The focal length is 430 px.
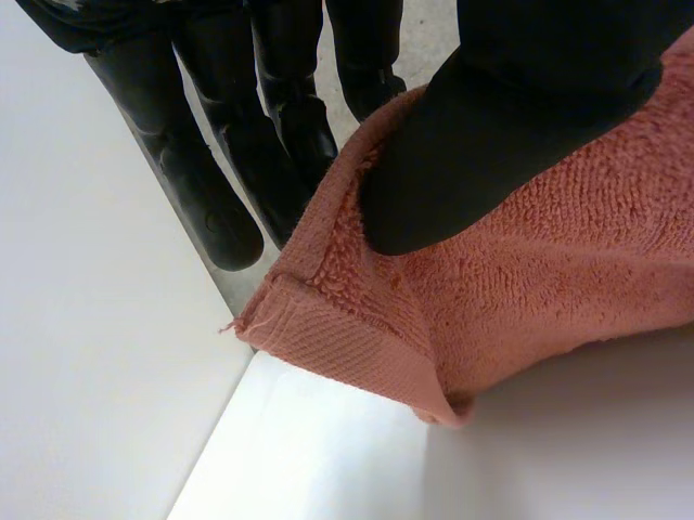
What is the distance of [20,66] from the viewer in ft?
1.447

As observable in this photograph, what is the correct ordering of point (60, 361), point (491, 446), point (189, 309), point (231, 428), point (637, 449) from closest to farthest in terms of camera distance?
point (637, 449) → point (491, 446) → point (60, 361) → point (231, 428) → point (189, 309)

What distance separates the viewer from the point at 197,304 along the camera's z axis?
1.849ft

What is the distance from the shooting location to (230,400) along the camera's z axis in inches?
20.87

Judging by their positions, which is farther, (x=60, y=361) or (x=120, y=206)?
(x=120, y=206)

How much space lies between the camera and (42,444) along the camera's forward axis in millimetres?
284

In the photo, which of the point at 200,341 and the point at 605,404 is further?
the point at 200,341

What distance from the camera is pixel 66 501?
28.0cm

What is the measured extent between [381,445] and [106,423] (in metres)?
0.220

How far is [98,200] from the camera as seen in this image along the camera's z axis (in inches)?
18.19

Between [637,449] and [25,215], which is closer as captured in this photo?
[637,449]

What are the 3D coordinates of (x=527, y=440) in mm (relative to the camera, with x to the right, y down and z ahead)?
(105, 104, 248)

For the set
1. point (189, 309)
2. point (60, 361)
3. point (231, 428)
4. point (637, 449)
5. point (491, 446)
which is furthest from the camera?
point (189, 309)

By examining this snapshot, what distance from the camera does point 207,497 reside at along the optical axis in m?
0.348

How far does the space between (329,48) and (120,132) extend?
0.305 m

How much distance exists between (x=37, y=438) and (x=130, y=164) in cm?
38.3

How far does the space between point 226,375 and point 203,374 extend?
52mm

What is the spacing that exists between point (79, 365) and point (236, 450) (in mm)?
158

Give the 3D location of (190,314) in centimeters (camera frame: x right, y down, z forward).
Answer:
(-19.9, 6.5, 53.6)

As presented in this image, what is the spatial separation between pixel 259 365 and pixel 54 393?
0.301 meters

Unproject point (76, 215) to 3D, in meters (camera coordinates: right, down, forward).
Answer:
(-0.270, -0.048, 0.419)

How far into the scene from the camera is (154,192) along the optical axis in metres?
0.589

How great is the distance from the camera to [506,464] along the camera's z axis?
24.0 cm
